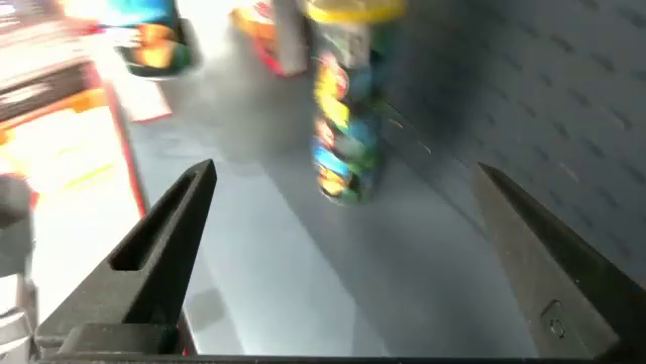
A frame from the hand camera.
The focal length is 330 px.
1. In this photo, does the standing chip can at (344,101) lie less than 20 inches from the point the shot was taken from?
Yep
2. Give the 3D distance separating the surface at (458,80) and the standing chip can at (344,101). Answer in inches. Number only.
4.2
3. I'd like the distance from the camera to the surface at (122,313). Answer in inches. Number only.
2.6
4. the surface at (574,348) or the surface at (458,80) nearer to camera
surface at (574,348)
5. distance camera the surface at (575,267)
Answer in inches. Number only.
3.0
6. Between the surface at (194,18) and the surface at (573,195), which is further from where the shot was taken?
surface at (194,18)
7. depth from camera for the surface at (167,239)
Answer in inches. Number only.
3.3
